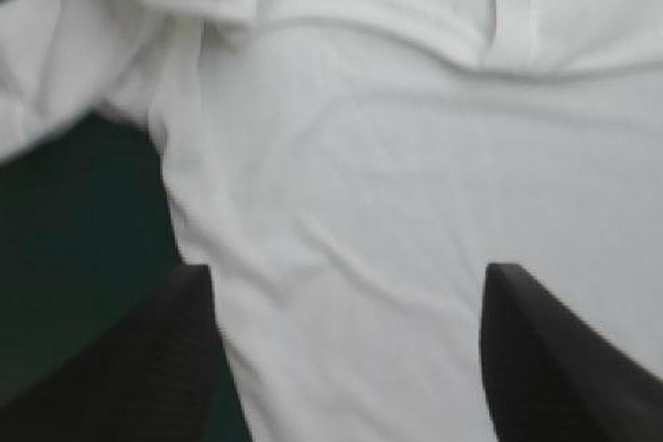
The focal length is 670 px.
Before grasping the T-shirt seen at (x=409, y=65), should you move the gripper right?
Yes

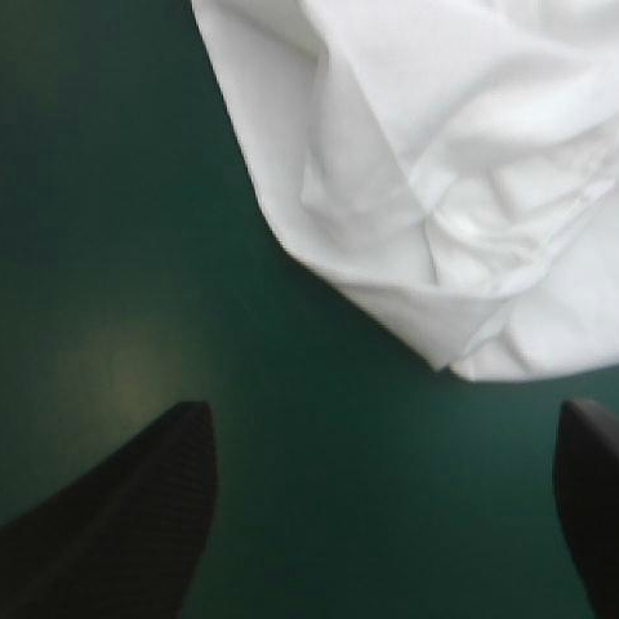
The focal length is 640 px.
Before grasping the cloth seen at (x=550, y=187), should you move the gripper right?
Yes

